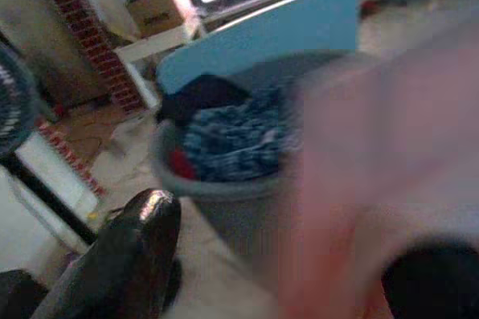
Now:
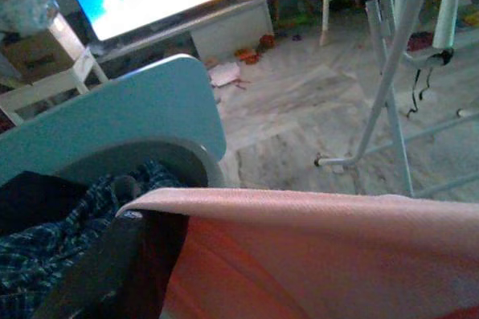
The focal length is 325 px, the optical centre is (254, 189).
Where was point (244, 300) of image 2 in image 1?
out of view
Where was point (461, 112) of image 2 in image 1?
out of view
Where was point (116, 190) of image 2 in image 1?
[284, 87]
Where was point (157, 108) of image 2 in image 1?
[308, 32]
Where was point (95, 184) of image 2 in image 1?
[263, 84]
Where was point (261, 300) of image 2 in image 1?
out of view
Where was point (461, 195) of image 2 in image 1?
out of view
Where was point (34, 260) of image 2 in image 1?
[233, 124]
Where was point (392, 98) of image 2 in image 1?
out of view
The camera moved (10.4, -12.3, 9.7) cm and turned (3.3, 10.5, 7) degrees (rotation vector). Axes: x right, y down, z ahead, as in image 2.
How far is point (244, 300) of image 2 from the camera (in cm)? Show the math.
In image 1: out of view, so can't triangulate
Estimated depth ≈ 10.8 cm
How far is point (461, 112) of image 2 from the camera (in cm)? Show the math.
In image 1: out of view, so can't triangulate
Estimated depth ≈ 116.3 cm
